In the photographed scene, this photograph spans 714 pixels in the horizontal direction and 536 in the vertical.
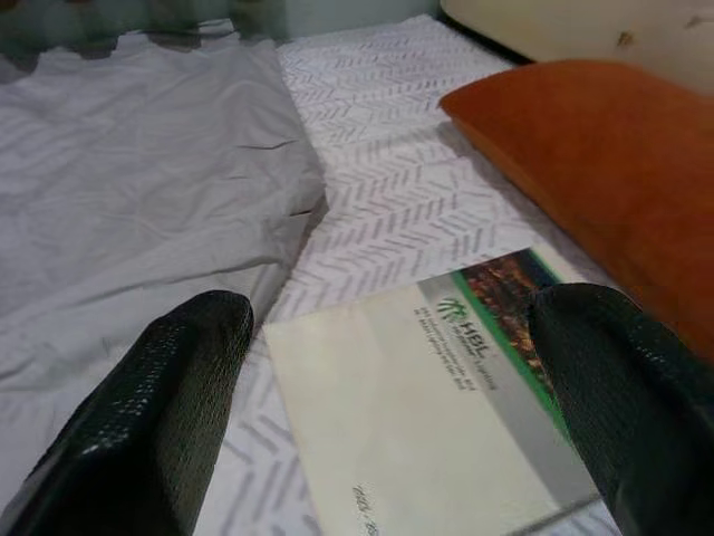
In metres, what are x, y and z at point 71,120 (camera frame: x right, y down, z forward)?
(-0.402, -0.207, 0.618)

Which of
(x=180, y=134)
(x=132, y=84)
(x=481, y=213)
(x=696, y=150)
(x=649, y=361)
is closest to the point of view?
(x=649, y=361)

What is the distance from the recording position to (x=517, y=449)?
0.299 meters

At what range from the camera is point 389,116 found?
2.124 feet

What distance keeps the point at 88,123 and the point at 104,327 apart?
0.417 metres

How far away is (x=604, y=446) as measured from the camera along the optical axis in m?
0.073

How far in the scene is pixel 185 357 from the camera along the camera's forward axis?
0.225 feet

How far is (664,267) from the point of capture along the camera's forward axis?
31.7 cm

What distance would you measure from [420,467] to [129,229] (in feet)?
1.161

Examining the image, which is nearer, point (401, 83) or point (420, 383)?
point (420, 383)

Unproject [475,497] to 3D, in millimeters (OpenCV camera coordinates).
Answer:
(73, 144, 280)

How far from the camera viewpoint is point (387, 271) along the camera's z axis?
16.48 inches

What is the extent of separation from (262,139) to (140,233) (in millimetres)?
201

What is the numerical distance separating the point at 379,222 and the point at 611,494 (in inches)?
16.11

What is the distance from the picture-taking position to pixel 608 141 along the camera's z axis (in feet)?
1.288

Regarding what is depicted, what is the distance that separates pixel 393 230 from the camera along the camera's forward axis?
462 mm

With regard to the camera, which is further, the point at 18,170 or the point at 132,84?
the point at 132,84

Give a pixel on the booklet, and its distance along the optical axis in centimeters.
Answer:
(424, 391), 32.7 centimeters
